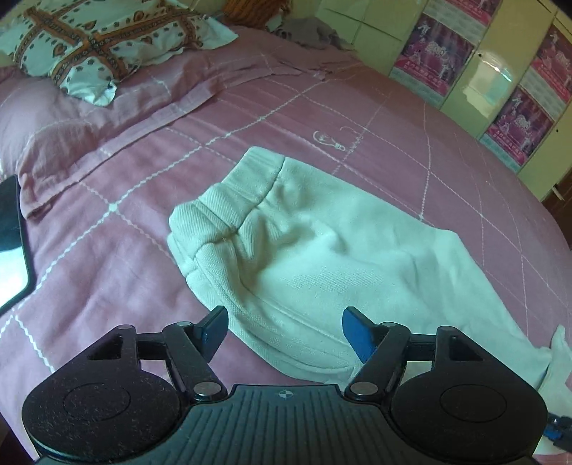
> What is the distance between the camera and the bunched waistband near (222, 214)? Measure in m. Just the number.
0.196
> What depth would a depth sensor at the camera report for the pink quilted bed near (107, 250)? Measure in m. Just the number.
0.196
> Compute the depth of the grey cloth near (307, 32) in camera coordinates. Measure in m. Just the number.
0.782
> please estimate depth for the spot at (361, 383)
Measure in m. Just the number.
0.064
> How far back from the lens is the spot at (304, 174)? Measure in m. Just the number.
0.274
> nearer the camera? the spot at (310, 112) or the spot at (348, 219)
spot at (348, 219)
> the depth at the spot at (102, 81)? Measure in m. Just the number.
0.258
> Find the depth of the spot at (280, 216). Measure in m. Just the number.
0.239
